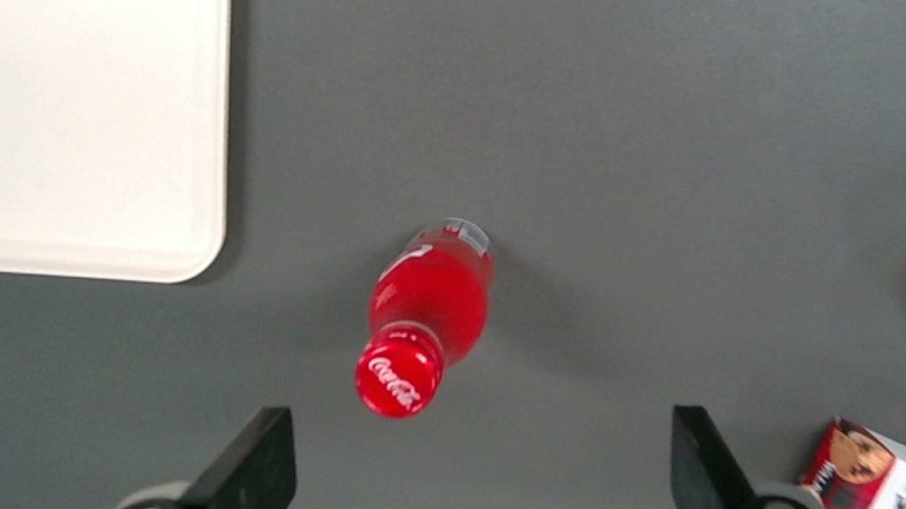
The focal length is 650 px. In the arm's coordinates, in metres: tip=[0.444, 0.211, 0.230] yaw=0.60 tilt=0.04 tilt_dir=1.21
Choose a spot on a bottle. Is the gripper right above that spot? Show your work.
Bottle: at (422, 322)
Going straight down, the gripper lands at: (489, 266)
Offset right in the image ≈ -0.023 m
Offset up in the image ≈ -0.004 m
Image right, in the arm's axes = (cos(yaw), sin(yaw)) = (cos(0.60), sin(0.60)) = (0.825, 0.565)
Image up, in the arm's axes = (-sin(yaw), cos(yaw)) = (-0.565, 0.825)
Move = offset right × image right + offset up × image up = -0.023 × (0.825, 0.565) + (-0.004) × (-0.565, 0.825) = (-0.017, -0.016) m
Goal = tip + move = (0.444, 0.211) + (-0.017, -0.016) = (0.427, 0.195) m
Distance to move = √((-0.017)² + (-0.016)²) = 0.023 m
Lined up (within 0.02 m)? 0.023 ≥ 0.02, so no
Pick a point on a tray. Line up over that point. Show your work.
Tray: at (90, 45)
Going straight down, the gripper lands at: (489, 266)
Offset right in the image ≈ -0.232 m
Offset up in the image ≈ 0.122 m
Image right, in the arm's axes = (cos(yaw), sin(yaw)) = (cos(0.60), sin(0.60)) = (0.825, 0.565)
Image up, in the arm's axes = (-sin(yaw), cos(yaw)) = (-0.565, 0.825)
Move = offset right × image right + offset up × image up = -0.232 × (0.825, 0.565) + 0.122 × (-0.565, 0.825) = (-0.260, -0.030) m
Goal = tip + move = (0.444, 0.211) + (-0.260, -0.030) = (0.184, 0.181) m
Distance to move = √((-0.260)² + (-0.030)²) = 0.262 m
Lined up to begin with (within 0.02 m)? 0.262 ≥ 0.02, so no
